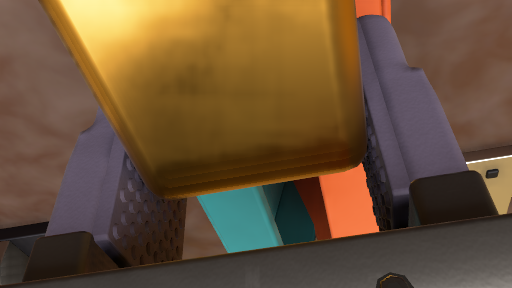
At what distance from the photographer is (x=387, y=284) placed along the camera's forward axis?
0.061 meters

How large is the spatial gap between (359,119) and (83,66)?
51 millimetres

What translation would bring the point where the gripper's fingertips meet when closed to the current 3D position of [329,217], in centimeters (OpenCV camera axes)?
(3.3, 4.7, 8.0)

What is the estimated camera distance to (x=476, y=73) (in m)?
0.334

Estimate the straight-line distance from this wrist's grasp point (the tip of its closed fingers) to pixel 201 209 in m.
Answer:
0.333

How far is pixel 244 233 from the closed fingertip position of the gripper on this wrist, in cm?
10.8

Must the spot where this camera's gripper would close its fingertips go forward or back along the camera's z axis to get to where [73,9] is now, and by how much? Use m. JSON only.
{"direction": "back", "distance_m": 0.059}

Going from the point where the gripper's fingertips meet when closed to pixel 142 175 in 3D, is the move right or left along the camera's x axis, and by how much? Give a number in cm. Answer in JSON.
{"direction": "left", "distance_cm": 2.4}

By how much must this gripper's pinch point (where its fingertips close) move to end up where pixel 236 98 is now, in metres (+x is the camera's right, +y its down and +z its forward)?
(-0.004, 0.005, -0.047)

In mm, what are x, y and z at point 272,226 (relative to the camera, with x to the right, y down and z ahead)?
(8, 38, 215)

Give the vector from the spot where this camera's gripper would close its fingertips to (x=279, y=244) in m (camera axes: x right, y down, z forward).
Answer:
(0.011, 0.062, 0.096)

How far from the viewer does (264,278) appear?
0.066 m

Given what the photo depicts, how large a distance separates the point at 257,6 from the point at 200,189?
0.044 m

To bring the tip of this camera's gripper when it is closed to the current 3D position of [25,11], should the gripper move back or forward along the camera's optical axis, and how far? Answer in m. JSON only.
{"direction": "forward", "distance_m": 0.158}

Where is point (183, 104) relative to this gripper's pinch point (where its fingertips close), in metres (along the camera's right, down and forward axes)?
(-0.013, 0.006, -0.046)

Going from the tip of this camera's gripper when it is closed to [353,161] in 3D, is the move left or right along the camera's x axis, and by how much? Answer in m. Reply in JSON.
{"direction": "right", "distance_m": 0.020}

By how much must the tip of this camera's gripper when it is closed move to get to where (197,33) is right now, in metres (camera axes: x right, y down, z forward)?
(-0.010, -0.004, -0.056)

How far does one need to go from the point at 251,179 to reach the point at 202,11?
0.039 m

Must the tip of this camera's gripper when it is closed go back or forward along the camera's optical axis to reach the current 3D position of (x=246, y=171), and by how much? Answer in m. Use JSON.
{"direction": "back", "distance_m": 0.034}

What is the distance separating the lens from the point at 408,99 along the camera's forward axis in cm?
9.0
